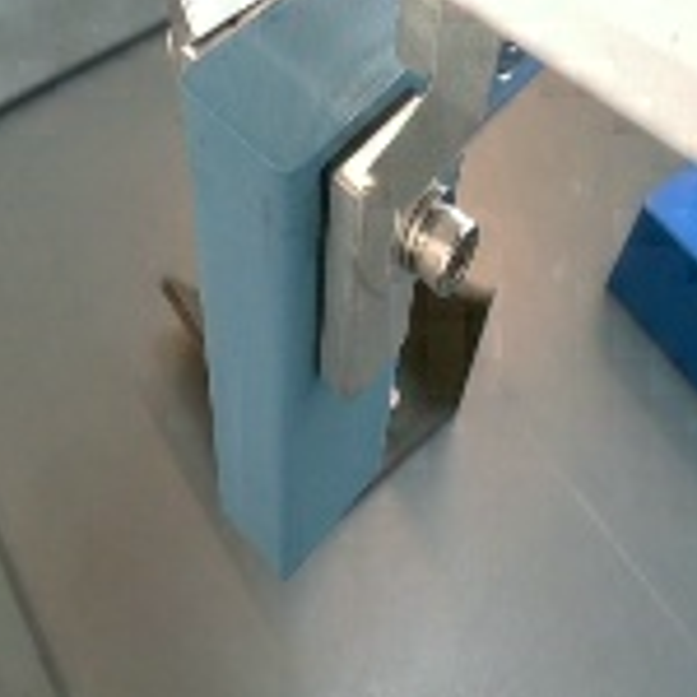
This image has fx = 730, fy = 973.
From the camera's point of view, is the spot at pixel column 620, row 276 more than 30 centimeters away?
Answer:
Yes
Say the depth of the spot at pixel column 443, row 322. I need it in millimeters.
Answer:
360 millimeters
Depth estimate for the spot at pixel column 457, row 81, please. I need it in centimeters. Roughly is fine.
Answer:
10 centimeters
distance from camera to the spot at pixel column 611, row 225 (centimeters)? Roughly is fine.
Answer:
47 centimeters
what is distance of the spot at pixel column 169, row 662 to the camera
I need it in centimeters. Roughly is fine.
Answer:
32 centimeters
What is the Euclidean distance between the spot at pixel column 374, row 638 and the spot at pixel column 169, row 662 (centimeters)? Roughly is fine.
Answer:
9 centimeters
